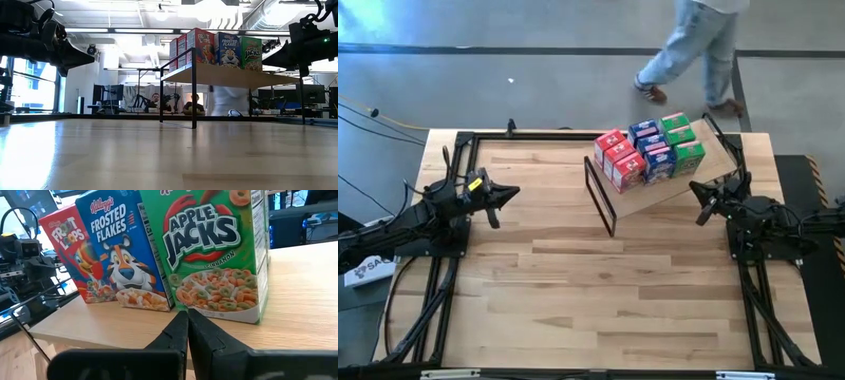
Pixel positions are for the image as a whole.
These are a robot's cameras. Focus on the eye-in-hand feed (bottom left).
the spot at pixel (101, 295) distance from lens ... 23.8cm
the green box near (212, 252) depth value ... 11.8cm
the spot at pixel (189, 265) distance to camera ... 13.3cm
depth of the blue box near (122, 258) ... 16.9cm
